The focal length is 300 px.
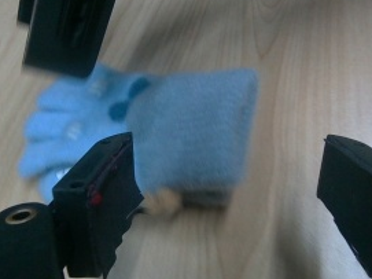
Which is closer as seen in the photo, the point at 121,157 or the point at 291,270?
the point at 121,157

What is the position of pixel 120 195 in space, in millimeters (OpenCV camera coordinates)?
(-19, 16, 86)

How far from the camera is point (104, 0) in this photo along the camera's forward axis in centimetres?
11.0

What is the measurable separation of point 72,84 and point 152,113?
0.205 feet

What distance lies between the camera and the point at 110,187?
0.080 m

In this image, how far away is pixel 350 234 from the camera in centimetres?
8.2

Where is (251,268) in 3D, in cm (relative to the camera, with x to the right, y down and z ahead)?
(2.7, 5.3, 12.0)

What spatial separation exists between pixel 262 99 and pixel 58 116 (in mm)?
113

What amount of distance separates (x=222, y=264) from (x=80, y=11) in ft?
0.371

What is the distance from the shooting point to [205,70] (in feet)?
0.604

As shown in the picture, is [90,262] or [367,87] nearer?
[90,262]

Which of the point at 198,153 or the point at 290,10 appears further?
the point at 290,10

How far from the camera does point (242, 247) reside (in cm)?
12.5

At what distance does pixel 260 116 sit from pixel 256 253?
2.77 inches

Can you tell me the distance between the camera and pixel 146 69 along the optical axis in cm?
19.8

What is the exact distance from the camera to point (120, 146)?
90 millimetres

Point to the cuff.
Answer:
[205, 138]

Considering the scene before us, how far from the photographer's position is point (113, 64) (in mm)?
208
